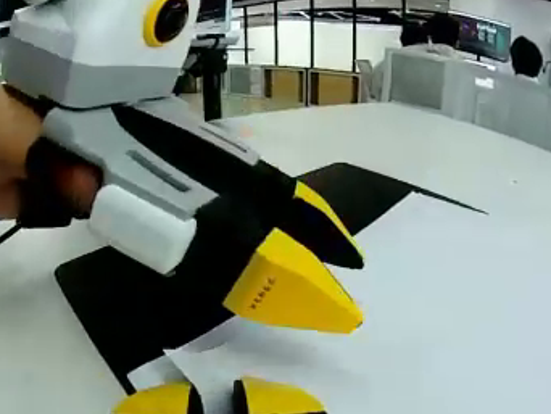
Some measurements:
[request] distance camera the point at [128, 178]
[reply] ~9.5 cm.
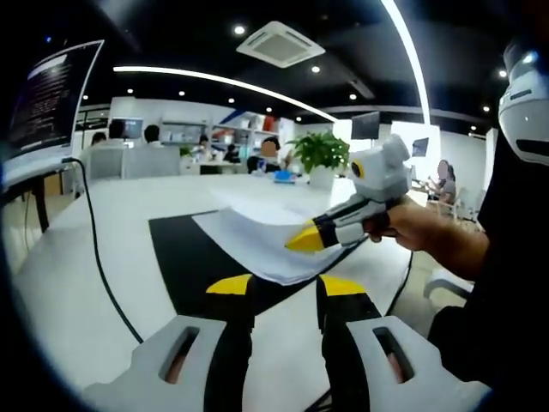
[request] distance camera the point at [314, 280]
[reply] ~21.1 cm.
